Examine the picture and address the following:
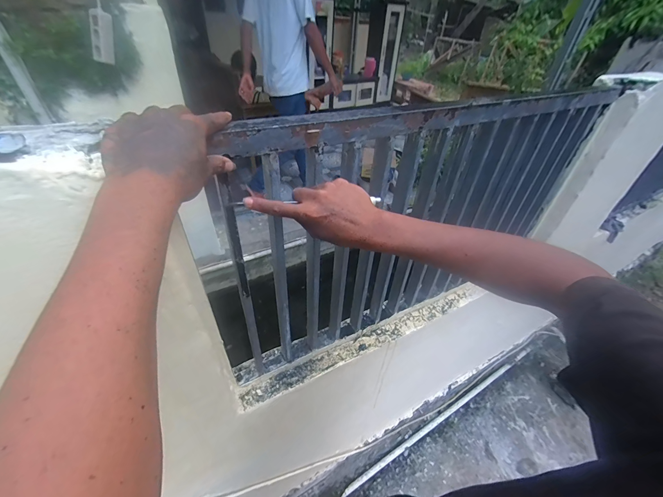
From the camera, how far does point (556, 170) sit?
0.82 metres

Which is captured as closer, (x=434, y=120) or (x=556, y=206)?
(x=434, y=120)

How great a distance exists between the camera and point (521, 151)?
0.68 meters

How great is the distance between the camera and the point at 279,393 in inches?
27.01

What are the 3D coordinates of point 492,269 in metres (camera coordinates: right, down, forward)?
(0.190, 0.024, 0.341)

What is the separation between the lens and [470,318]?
1.72m

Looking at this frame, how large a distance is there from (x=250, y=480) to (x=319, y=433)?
0.32 m

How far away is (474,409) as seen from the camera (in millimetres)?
1886

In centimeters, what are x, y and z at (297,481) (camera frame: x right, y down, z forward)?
(-14.4, 97.8, 121.5)

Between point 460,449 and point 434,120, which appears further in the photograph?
point 460,449

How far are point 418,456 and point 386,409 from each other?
55.6cm

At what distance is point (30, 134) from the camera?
263 mm

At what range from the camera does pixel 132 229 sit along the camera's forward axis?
19.6 centimetres

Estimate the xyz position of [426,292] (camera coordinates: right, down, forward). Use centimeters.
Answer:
(29.7, 13.9, 90.3)

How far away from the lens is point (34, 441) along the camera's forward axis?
120 mm

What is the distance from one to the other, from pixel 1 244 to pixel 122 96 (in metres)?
1.13

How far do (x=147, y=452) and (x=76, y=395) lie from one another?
1.82 inches

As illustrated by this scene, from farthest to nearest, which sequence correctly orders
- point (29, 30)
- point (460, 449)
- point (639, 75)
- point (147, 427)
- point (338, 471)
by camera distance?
point (460, 449), point (338, 471), point (29, 30), point (639, 75), point (147, 427)

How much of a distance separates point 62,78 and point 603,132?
170.1 cm

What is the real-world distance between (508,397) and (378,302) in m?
1.86

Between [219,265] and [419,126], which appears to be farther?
[219,265]

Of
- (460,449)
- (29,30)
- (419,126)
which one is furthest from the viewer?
(460,449)

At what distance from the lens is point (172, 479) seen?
698mm
